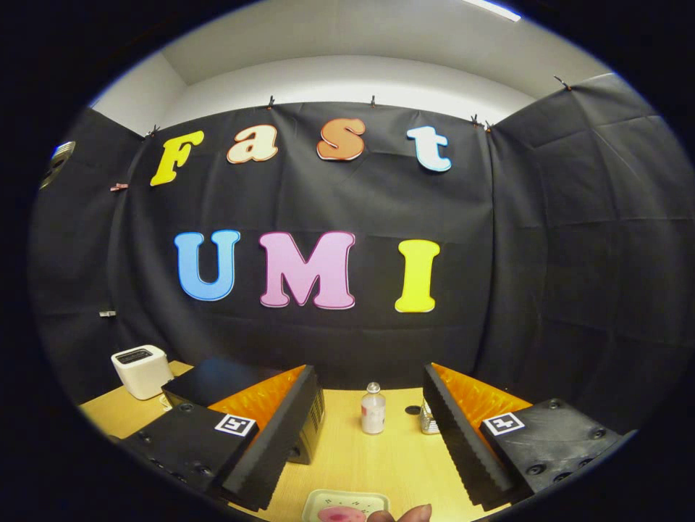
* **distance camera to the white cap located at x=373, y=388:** 18.0in
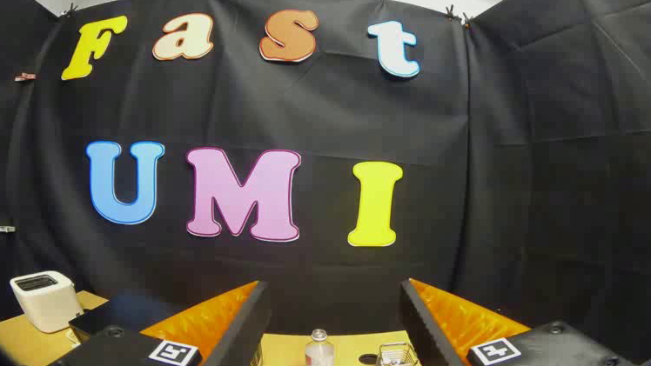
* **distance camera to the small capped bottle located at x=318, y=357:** 18.0in
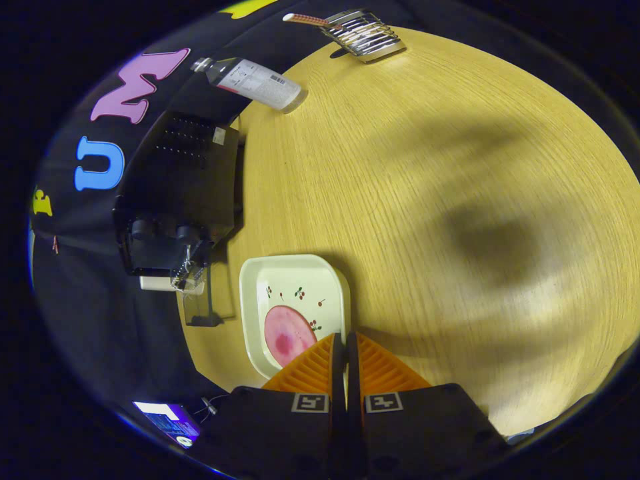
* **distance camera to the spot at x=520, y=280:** 3.3in
